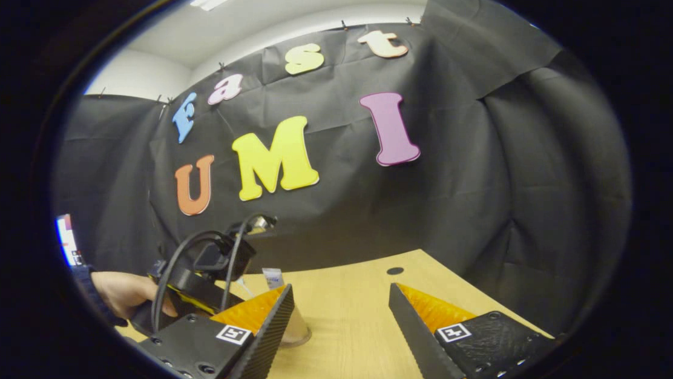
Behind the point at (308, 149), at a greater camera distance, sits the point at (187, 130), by 0.149 meters.
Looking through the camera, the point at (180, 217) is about 0.796 meters away.
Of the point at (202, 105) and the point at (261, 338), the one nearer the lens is the point at (261, 338).
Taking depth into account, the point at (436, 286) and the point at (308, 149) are 0.661 meters apart.
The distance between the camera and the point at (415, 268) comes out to 0.532 meters.
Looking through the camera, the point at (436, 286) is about 0.394 meters away.
